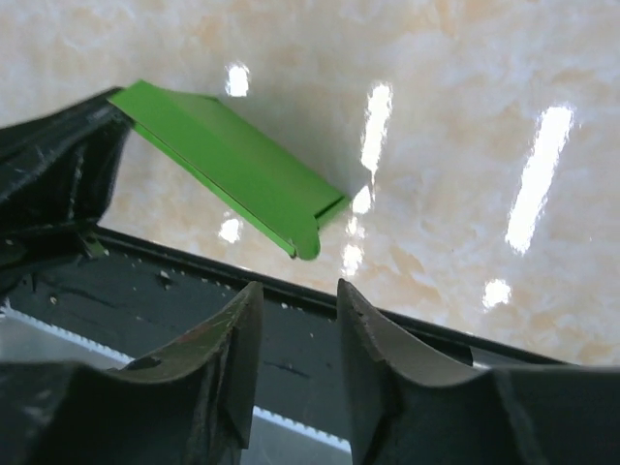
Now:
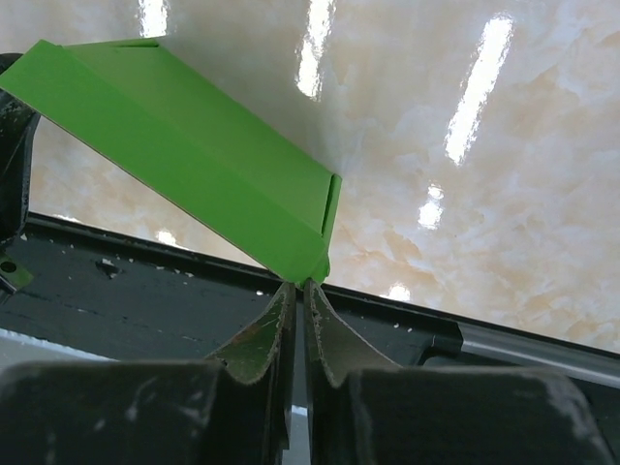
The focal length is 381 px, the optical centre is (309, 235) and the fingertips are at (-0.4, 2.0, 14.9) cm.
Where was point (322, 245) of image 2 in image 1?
[315, 224]
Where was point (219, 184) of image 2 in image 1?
[240, 175]
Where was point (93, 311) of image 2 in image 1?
[148, 319]
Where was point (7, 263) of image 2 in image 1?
[89, 237]
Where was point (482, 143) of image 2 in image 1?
[466, 166]
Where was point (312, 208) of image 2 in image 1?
[312, 203]
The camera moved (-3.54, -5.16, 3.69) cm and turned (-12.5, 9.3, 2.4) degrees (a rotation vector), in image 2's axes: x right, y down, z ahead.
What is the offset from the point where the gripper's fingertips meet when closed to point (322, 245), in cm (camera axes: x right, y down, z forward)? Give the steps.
Same point in image 1: (315, 224)
Lens distortion: small
Corrected for the turn = (315, 224) rotated by (12.5, -9.3, -2.4) degrees = (249, 139)
Disparity in y = 139 − 245 = -106 px
Pixels from centre = 139 − 235 = -96 px
Depth = (focal length × move down − pixels from centre × move ahead) ÷ disparity = (381 × (-5.16) − (-96) × 3.69) ÷ (-106) = (-1965.96 − (-354.24)) ÷ (-106) = -1611.72 ÷ (-106) = 15.2 cm
Right of the camera = (x − centre x) × depth ÷ focal length = (322 − 309) × 15.2 ÷ 381 = 0.5 cm
Down from the camera = (y − centre y) × depth ÷ focal length = (245 − 235) × 15.2 ÷ 381 = 0.4 cm
From the fingertips = (right, down, depth) − fingertips = (0.5, 0.4, 15.2) − (-0.4, 2.0, 14.9) = (0.9, -1.6, 0.3) cm
Between the fingers? no
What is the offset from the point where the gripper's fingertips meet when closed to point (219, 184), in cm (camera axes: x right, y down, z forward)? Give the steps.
Same point in image 1: (240, 175)
Lens distortion: small
Corrected for the turn = (240, 175) rotated by (12.5, -9.3, -2.4) degrees = (162, 85)
Disparity in y = 85 − 184 = -99 px
Pixels from centre = 85 − 235 = -150 px
Depth = (focal length × move down − pixels from centre × move ahead) ÷ disparity = (381 × (-5.16) − (-150) × 3.69) ÷ (-99) = (-1965.96 − (-553.5)) ÷ (-99) = -1412.46 ÷ (-99) = 14.3 cm
Right of the camera = (x − centre x) × depth ÷ focal length = (219 − 309) × 14.3 ÷ 381 = -3.4 cm
Down from the camera = (y − centre y) × depth ÷ focal length = (184 − 235) × 14.3 ÷ 381 = -1.9 cm
From the fingertips = (right, down, depth) − fingertips = (-3.4, -1.9, 14.3) − (-0.4, 2.0, 14.9) = (-3.0, -3.9, -0.6) cm
Between the fingers? no
